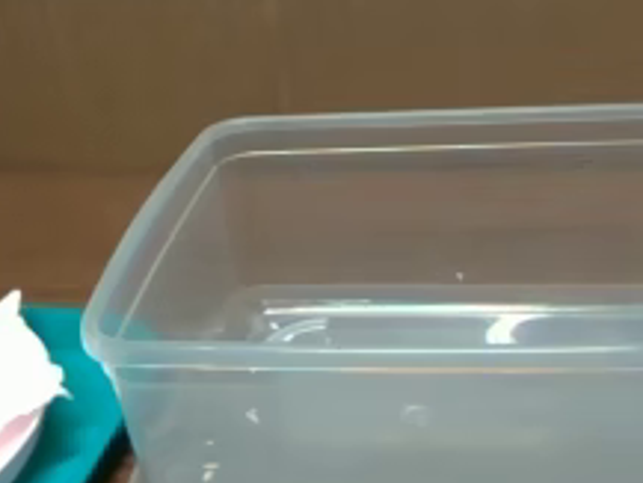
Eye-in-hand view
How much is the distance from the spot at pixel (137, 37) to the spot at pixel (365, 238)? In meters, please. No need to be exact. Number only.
0.26
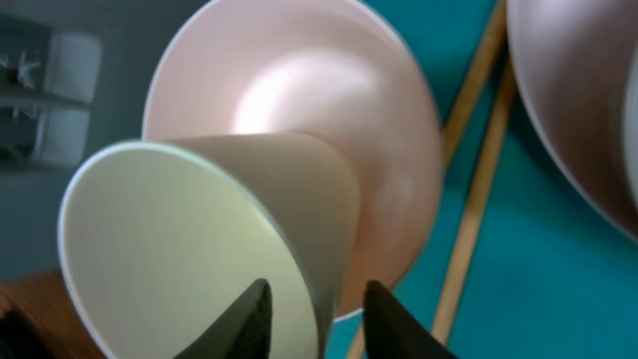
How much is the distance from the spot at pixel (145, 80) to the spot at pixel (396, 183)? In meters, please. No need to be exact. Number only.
0.13
